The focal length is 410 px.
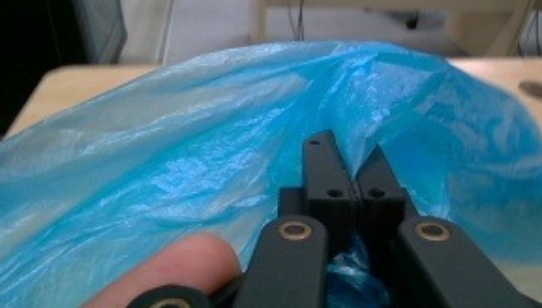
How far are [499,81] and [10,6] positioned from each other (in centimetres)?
120.2

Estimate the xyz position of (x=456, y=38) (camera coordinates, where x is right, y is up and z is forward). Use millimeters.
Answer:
(1078, 670, 2261)

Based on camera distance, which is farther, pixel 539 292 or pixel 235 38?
pixel 235 38

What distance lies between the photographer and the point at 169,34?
7.056 ft

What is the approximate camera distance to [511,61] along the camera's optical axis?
511mm

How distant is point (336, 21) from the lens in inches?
97.61

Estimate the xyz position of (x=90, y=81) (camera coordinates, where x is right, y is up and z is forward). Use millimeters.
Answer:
(-184, 75, 430)

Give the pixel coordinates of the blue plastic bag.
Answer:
(186, 162)

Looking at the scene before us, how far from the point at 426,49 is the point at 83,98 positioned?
84.94 inches

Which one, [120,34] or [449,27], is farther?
[449,27]

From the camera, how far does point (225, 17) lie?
237.6 cm

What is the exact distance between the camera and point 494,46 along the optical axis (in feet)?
6.40

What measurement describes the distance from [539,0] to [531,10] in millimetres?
51

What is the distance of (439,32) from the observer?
7.918 feet

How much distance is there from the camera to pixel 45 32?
120.2 cm

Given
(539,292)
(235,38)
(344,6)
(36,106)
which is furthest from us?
(235,38)

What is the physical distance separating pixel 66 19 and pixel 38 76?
0.19 metres

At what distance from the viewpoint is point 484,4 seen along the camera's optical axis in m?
1.71
